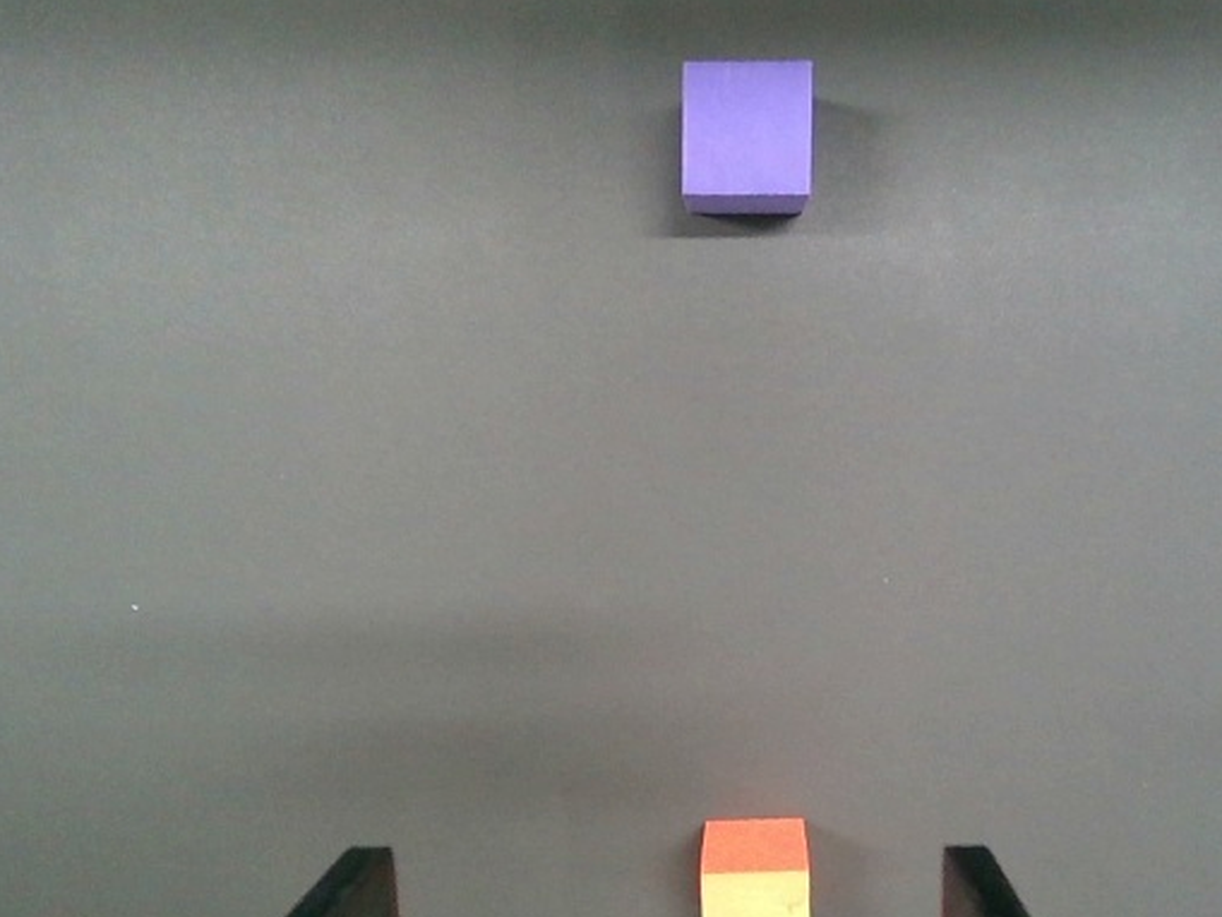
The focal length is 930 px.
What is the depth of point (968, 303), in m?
0.499
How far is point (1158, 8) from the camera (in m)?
0.466
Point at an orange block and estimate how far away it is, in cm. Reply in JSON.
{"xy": [755, 894], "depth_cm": 51.1}
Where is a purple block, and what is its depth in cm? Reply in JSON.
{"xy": [747, 135], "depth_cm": 43.2}
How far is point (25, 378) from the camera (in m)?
0.528
